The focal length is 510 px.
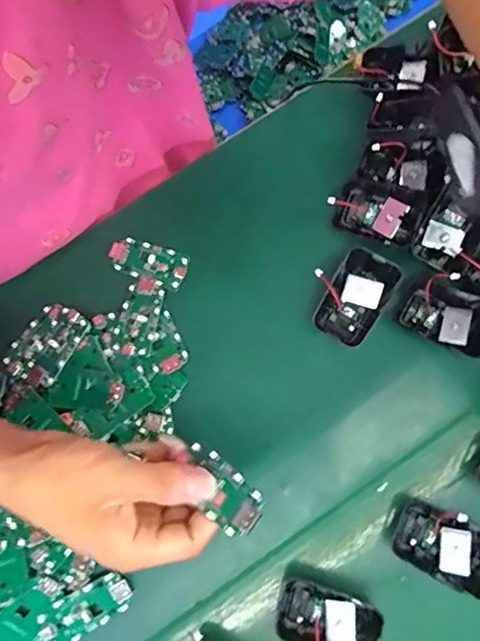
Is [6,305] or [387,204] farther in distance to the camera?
[6,305]

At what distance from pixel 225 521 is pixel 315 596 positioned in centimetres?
11.8

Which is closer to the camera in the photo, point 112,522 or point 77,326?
point 112,522

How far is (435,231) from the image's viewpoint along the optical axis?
1.252 feet

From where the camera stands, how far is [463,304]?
0.373 m

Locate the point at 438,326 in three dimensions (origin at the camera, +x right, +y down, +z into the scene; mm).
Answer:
(151, 4, 381)

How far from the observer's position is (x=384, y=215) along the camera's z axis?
394 millimetres

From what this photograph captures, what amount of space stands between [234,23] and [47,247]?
2.188 ft

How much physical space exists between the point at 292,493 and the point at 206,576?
88mm

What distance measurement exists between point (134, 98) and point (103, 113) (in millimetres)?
31

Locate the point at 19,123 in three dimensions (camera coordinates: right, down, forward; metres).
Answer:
(-0.116, -0.103, 0.276)

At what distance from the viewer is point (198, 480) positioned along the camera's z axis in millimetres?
292

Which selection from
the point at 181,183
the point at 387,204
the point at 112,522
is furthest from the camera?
the point at 181,183

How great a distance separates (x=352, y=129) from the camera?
0.424 metres

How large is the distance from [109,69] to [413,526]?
377 mm

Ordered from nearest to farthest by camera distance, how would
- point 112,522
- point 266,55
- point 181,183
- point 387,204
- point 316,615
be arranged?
point 112,522 → point 316,615 → point 387,204 → point 181,183 → point 266,55

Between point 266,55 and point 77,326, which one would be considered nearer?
point 77,326

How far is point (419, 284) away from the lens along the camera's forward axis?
388 millimetres

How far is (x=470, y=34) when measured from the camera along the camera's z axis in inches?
11.17

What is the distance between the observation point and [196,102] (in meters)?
0.398

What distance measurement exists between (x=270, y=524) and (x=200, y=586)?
0.230 feet

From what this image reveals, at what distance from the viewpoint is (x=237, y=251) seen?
434 mm

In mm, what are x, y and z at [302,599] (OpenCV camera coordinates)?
(44, 199, 360)
